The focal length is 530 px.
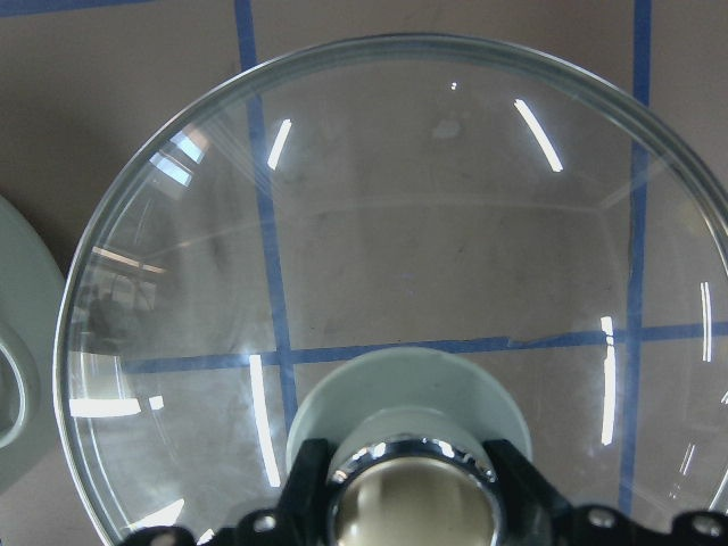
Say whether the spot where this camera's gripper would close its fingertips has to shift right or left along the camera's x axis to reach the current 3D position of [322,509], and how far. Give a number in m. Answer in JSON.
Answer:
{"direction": "left", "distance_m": 0.022}

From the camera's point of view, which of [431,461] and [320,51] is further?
[320,51]

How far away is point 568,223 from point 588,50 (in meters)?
0.103

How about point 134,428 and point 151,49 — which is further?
point 151,49

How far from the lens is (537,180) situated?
29.7 centimetres

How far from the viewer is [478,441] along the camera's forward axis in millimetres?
145

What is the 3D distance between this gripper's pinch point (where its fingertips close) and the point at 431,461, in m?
0.039

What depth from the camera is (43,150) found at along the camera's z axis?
1.091 feet

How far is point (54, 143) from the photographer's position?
1.088 ft

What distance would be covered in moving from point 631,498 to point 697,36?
0.301m

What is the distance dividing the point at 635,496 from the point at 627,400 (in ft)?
0.241

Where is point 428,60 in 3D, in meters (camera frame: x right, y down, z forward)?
(0.018, -0.066, 0.167)

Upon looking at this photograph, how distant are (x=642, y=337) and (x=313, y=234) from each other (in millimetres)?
219

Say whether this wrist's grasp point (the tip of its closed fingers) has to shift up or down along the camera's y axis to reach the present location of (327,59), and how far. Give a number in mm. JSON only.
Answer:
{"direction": "up", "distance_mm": 128}

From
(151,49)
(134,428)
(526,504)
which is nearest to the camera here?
(526,504)

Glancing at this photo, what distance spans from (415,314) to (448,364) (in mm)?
201

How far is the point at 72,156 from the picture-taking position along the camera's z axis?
0.333 meters

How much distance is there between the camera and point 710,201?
182mm

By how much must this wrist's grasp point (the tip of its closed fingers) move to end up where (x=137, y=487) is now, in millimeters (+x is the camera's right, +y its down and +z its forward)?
(-103, 26, 47)

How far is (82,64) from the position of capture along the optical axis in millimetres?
320

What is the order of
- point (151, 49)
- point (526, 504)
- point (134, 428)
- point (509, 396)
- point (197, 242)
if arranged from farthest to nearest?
point (151, 49) > point (197, 242) > point (134, 428) > point (509, 396) > point (526, 504)

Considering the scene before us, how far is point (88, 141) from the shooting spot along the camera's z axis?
0.331m

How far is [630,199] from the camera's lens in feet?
0.984

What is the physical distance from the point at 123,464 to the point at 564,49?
315 millimetres

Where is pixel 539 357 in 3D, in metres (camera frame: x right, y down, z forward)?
(0.115, 0.060, 0.357)

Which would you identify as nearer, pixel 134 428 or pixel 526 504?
pixel 526 504

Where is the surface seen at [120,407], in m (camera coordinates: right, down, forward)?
(-0.100, 0.055, 0.209)
